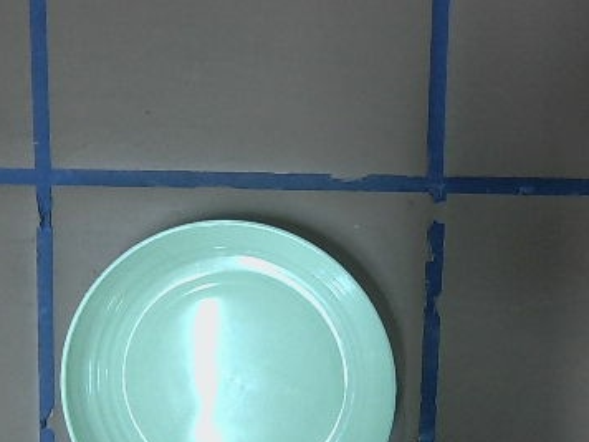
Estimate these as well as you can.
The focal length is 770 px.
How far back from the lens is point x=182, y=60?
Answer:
About 480 mm.
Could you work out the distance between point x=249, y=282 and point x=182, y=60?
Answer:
About 141 mm.
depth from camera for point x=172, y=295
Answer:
About 480 mm.
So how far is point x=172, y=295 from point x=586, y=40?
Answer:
About 292 mm.
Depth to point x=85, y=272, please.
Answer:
About 488 mm.
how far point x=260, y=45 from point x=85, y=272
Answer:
About 179 mm.
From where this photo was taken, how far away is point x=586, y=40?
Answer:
About 463 mm.
